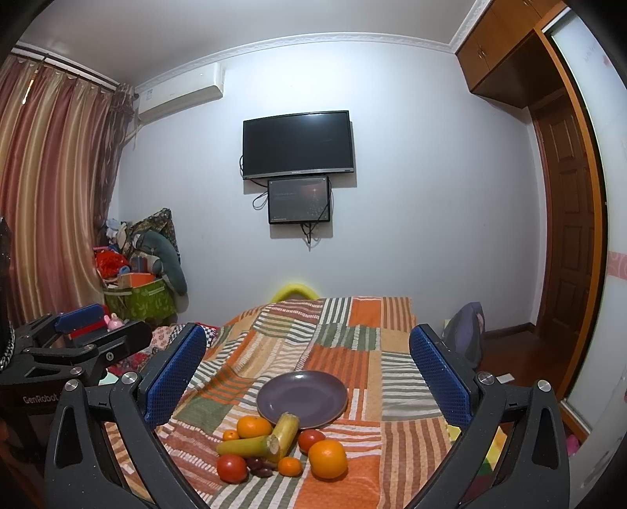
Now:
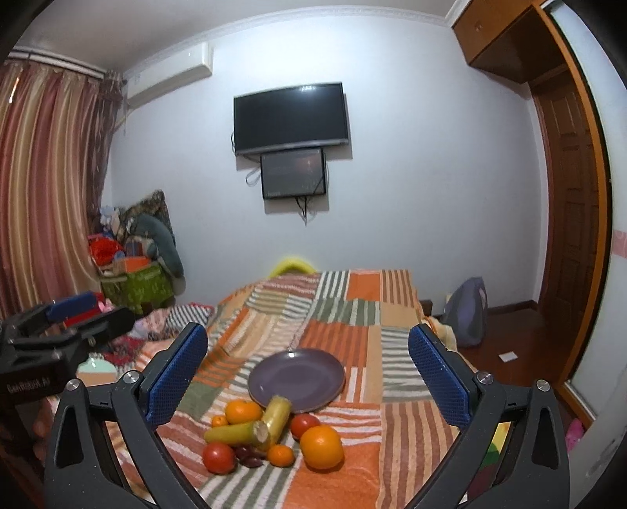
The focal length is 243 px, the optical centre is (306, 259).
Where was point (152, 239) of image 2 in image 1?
[158, 256]
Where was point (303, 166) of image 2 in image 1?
[308, 193]
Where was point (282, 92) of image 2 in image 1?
[290, 118]
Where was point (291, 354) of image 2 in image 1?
[297, 376]
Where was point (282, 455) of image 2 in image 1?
[291, 466]
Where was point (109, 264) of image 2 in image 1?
[113, 277]
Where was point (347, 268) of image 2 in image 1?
[349, 295]
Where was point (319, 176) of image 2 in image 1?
[324, 204]
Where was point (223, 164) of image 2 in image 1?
[230, 187]
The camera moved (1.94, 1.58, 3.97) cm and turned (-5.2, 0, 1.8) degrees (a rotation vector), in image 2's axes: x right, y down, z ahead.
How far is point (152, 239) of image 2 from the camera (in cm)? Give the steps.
Match in image 1: (158, 256)
Lens distortion: too large to triangulate
Depth ≈ 146.9 cm
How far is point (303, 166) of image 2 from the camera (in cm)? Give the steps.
Match in image 1: (308, 193)
Lens distortion: small
With the camera's turn undone = (308, 193) rotated by (5.2, 0, -1.8) degrees = (306, 169)
Disparity in x = 306 - 303 = 3 px, too small to triangulate
Depth ≈ 136.1 cm
